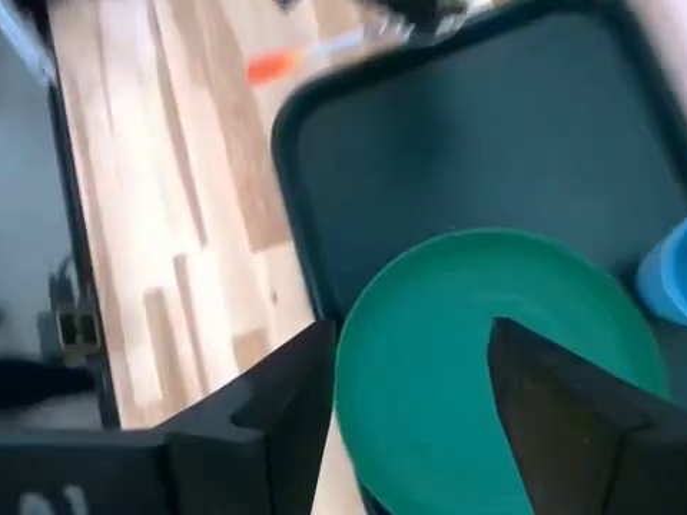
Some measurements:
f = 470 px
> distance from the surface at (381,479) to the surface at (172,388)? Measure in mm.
244 mm
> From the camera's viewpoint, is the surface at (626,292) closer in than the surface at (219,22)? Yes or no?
yes
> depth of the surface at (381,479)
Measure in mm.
385 mm
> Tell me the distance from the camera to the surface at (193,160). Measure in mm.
546 mm
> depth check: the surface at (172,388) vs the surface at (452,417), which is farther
the surface at (172,388)
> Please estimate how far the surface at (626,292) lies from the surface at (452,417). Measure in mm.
185 mm
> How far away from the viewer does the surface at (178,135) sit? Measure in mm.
560 mm
